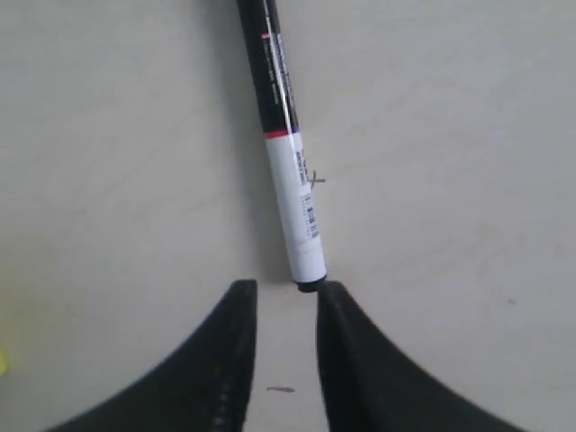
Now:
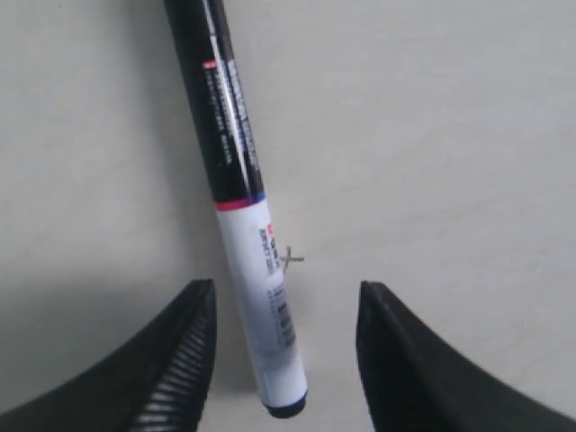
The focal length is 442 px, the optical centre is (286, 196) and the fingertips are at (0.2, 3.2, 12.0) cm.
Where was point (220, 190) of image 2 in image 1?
[268, 123]
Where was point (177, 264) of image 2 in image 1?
[235, 183]
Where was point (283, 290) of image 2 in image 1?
[310, 197]
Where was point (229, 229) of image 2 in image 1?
[273, 152]
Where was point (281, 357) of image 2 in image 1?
[308, 245]
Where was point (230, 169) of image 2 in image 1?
[276, 108]
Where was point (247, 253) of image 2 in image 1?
[286, 169]
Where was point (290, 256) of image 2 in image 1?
[315, 178]
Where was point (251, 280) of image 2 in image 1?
[289, 188]
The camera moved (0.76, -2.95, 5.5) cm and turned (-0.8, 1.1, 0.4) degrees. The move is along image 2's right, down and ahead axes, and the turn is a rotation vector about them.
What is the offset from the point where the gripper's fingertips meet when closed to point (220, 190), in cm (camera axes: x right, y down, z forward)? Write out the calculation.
In image 1: (268, 123)
Lens distortion: small
Without the rotation = (268, 123) rotated by (0.8, -1.1, -0.4) degrees = (259, 117)
Disparity in y = 117 - 190 = -73 px
Pixels from centre = 117 - 196 = -79 px
Depth = (focal length · move down - pixels from centre · move ahead) / disparity = (442 · (-2.95) - (-79) · 5.5) / (-73) = (-1303.9 - (-434.5)) / (-73) = -869.4 / (-73) = 11.9 cm
Right of the camera = (x - centre x) · depth / focal length = (220 - 286) · 11.9 / 442 = -1.8 cm
Down from the camera = (y - centre y) · depth / focal length = (190 - 196) · 11.9 / 442 = -0.2 cm
Offset = (right, down, depth) - fingertips = (-1.8, -0.2, 11.9) - (0.2, 3.2, 12.0) = (-2.0, -3.4, -0.1) cm
Between the fingers? no
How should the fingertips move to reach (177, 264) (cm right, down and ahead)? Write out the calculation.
In image 1: (235, 183)
Lens distortion: small
Without the rotation = (235, 183) rotated by (0.8, -1.1, -0.4) degrees = (226, 177)
Disparity in y = 177 - 264 = -87 px
Pixels from centre = 177 - 196 = -19 px
Depth = (focal length · move down - pixels from centre · move ahead) / disparity = (442 · (-2.95) - (-19) · 5.5) / (-87) = (-1303.9 - (-104.5)) / (-87) = -1199.4 / (-87) = 13.8 cm
Right of the camera = (x - centre x) · depth / focal length = (177 - 286) · 13.8 / 442 = -3.4 cm
Down from the camera = (y - centre y) · depth / focal length = (264 - 196) · 13.8 / 442 = 2.1 cm
Offset = (right, down, depth) - fingertips = (-3.4, 2.1, 13.8) - (0.2, 3.2, 12.0) = (-3.6, -1.1, 1.8) cm
Between the fingers? no
